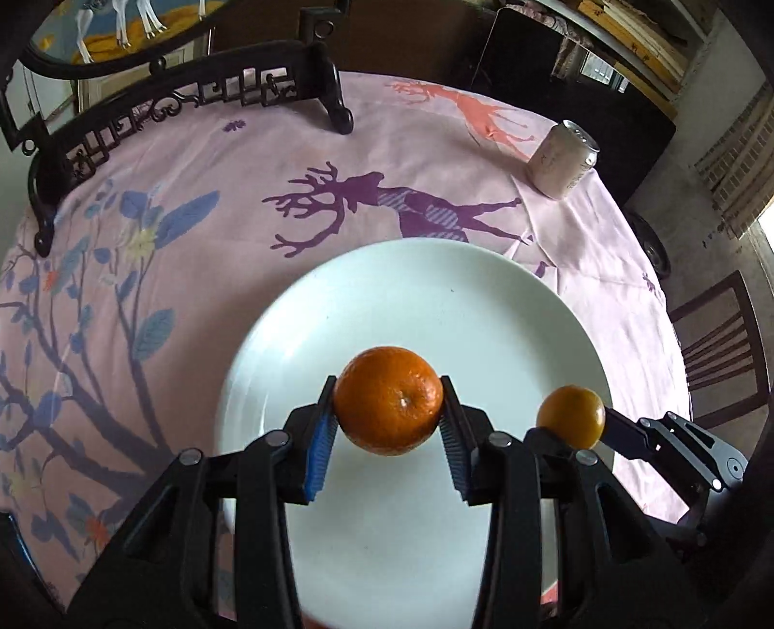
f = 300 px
Check this for me: is the orange near (388, 394) wider than 2 inches?
no
Picture-wise, does getting the orange near (388, 394) to the white plate near (388, 546) require moving it down or up?
down
